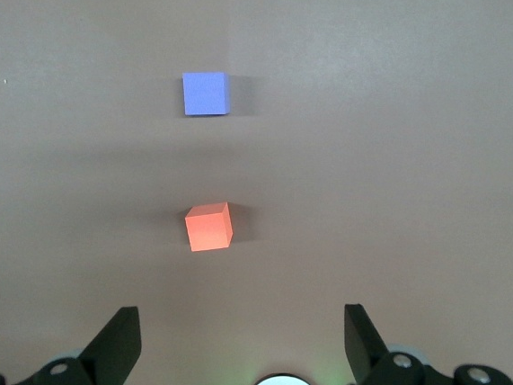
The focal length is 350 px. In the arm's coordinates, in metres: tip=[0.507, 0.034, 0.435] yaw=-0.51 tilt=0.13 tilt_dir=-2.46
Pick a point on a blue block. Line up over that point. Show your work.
Blue block: at (206, 90)
Spot straight below the gripper: (268, 158)
Gap right in the image ≈ -0.089 m
Gap up in the image ≈ 0.112 m
Image right, in the arm's axes = (cos(yaw), sin(yaw)) = (cos(-0.51), sin(-0.51)) = (0.873, -0.488)
Image up, in the arm's axes = (-sin(yaw), cos(yaw)) = (0.488, 0.873)
Move = gap right × image right + gap up × image up = -0.089 × (0.873, -0.488) + 0.112 × (0.488, 0.873) = (-0.023, 0.141) m
Target = tip + move = (0.507, 0.034) + (-0.023, 0.141) = (0.484, 0.175) m
Distance to move = √((-0.023)² + 0.141²) = 0.143 m
Lined up before the move (within 0.02 m)? 0.143 ≥ 0.02, so no
